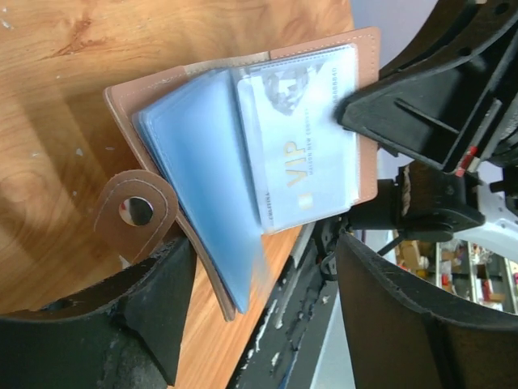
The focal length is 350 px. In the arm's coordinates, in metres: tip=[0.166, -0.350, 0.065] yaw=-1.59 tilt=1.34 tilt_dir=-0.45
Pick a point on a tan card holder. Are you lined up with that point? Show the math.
Tan card holder: pixel (129, 96)
Spot straight below the gripper: (229, 240)
Gap right in the picture ≈ -0.053 m
Gap up in the picture ≈ 0.049 m
Picture right, in the arm's axes = (cos(yaw), sin(yaw)) = (cos(-1.59), sin(-1.59)) = (-0.019, -1.000)
Picture up, in the arm's axes = (-sin(yaw), cos(yaw)) = (1.000, -0.019)
Move = gap right × picture right + gap up × picture up = -0.053 × (-0.019, -1.000) + 0.049 × (1.000, -0.019) = (0.050, 0.052) m
Goal = tip + move = (0.166, -0.350) + (0.050, 0.052) = (0.216, -0.298) m
Length of the move = √(0.050² + 0.052²) = 0.072 m
Lined up (within 0.02 m)? 0.072 ≥ 0.02, so no
